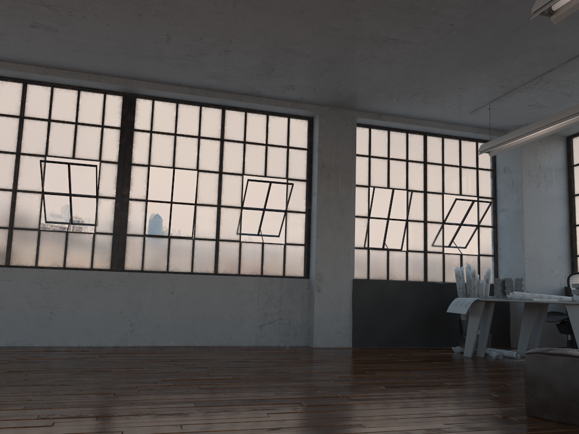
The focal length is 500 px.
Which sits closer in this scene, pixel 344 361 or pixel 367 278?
pixel 344 361

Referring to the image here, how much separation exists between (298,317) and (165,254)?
1.93 metres

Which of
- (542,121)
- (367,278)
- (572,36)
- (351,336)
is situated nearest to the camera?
(572,36)

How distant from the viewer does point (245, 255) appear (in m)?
6.64

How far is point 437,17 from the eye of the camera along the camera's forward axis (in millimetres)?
4624

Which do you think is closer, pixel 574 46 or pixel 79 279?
pixel 574 46

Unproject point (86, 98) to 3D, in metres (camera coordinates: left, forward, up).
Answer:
(2.55, 6.28, 1.66)

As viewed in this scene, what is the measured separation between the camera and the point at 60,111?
6.18 m

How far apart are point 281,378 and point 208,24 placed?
3.38 m

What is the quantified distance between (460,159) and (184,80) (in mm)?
4303

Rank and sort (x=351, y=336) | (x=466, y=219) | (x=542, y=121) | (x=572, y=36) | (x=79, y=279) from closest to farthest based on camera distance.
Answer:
(x=572, y=36)
(x=542, y=121)
(x=79, y=279)
(x=351, y=336)
(x=466, y=219)

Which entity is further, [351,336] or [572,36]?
[351,336]

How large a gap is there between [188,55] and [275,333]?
3559 millimetres

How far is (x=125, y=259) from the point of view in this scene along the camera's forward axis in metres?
6.21

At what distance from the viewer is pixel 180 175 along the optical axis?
639 cm

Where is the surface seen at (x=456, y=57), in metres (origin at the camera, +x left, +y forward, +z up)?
(-1.80, 5.39, 1.86)

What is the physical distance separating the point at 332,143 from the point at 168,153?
2.20 m

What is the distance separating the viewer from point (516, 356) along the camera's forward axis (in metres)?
5.99

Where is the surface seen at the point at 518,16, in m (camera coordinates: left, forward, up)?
(-2.09, 4.57, 1.95)

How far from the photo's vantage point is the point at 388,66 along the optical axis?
5.64 meters

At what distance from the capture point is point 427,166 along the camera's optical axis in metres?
7.57

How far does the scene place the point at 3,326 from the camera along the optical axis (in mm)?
5687

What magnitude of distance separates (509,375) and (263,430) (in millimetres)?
3012
